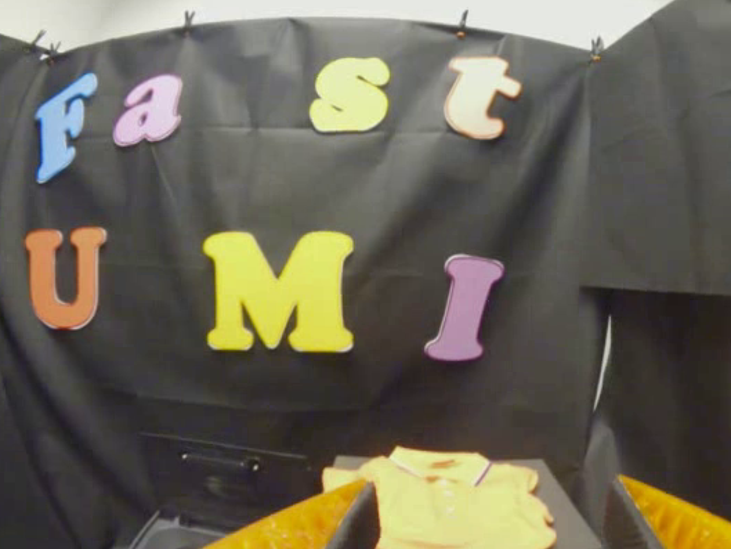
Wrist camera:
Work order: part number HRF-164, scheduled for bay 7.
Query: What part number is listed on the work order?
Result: The part number listed is HRF-164.
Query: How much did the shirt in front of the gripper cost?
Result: The photo doesn't show what the shirt cost, so I can't tell.
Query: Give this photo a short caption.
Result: Colorful letters on a black backdrop
Query: Tell me if the surface at 285,429 is beyond 780 mm from the camera. (Y/N)
Result: Y
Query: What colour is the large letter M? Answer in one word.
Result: Yellow
Query: Give me the depth of the point located at 214,486. [mm] Roughly is fine.
Result: 767
Query: what depth is the surface at 538,296 at
[mm] Roughly is fine.
Result: 1034
